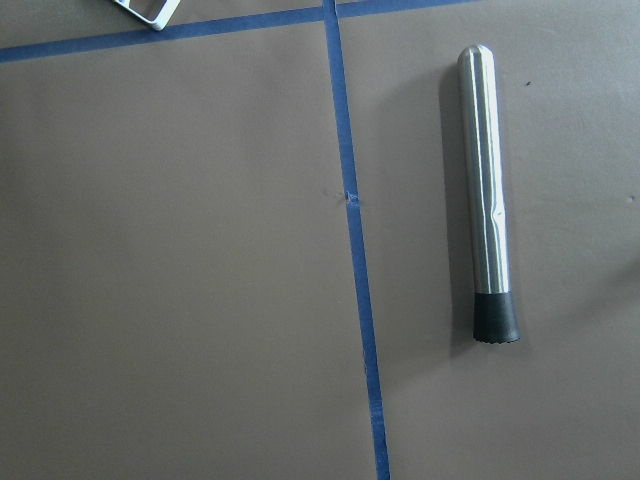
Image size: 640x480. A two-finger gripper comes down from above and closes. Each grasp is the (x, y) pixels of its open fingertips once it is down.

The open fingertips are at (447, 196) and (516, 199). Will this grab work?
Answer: Yes

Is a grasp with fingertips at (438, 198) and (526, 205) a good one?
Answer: Yes

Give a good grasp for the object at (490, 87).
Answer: [[450, 197], [512, 193]]

